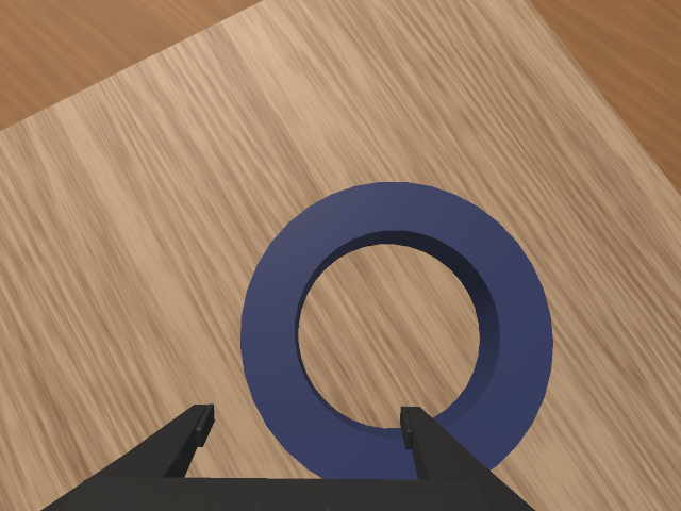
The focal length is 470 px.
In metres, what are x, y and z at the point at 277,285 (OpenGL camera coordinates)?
(-0.024, -0.011, -0.175)

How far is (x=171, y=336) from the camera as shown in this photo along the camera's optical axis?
0.636ft

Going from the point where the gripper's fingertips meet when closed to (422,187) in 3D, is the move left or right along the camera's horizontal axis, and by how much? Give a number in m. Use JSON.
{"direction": "right", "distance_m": 0.044}

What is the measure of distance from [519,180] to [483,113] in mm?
36

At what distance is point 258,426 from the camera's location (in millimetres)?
188

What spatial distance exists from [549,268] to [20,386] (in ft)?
0.736

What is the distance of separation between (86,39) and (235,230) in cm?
11.8

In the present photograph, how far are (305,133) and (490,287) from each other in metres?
0.105

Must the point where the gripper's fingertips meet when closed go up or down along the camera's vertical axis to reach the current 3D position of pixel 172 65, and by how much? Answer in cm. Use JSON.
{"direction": "up", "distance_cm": 14.3}

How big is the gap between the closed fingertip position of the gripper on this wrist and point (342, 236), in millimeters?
65

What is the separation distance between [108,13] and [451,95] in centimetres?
16.7

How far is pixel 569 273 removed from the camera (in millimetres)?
204

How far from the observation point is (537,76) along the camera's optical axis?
0.223m

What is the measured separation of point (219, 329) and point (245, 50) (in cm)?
13.0

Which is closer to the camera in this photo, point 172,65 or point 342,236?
point 342,236

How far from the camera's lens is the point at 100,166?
0.208 meters

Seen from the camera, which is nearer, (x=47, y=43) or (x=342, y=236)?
(x=342, y=236)

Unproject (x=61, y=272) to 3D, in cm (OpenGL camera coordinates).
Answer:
(-11.8, -0.7, -19.8)

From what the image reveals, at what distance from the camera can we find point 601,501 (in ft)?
0.610

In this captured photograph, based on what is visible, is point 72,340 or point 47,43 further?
point 47,43

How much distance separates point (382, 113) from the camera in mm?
217

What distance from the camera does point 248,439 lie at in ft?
0.613

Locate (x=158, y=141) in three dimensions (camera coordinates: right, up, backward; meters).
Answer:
(-0.082, 0.051, -0.211)

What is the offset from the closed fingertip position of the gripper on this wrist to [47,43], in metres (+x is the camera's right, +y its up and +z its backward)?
(-0.125, 0.153, -0.057)

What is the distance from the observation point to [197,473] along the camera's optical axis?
0.184m
